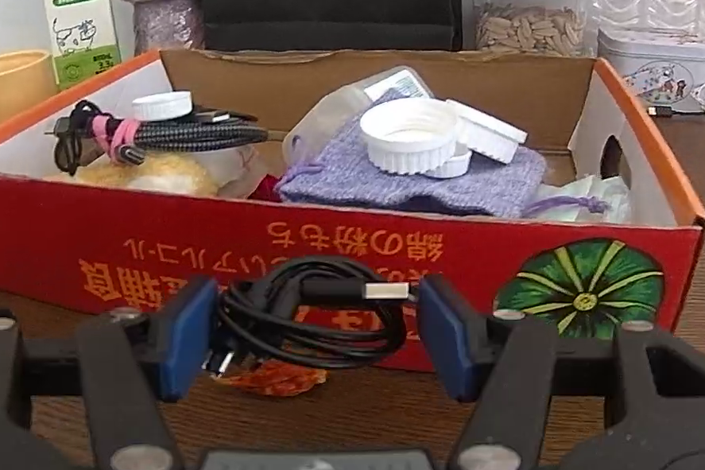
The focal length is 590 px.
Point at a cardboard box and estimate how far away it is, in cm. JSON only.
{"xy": [76, 246], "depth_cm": 23.2}
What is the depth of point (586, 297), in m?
0.177
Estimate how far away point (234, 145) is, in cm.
28.9
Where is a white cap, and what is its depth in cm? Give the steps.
Position in the image: (178, 102)
Edges: (131, 110), (192, 102)
Span in pixels = sqrt((192 - 131)^2 + (110 - 102)^2) = 62 px
Real span ≈ 3.0 cm
Depth = focal length * real span / span in pixels = 590 * 3.0 / 62 = 28.5 cm
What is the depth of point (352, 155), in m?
0.251
